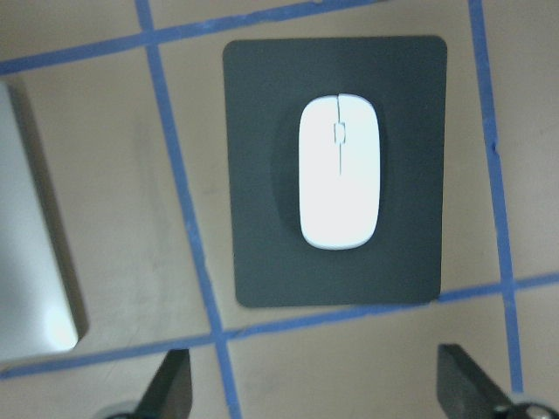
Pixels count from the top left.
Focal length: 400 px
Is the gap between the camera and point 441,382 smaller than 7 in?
Yes.
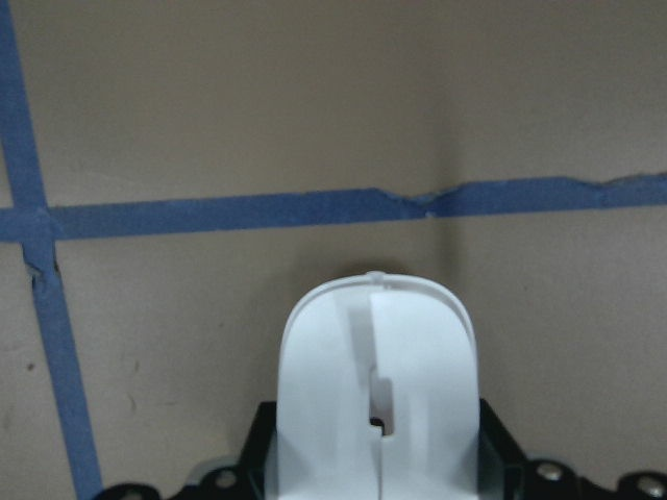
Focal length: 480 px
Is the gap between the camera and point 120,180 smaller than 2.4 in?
No.
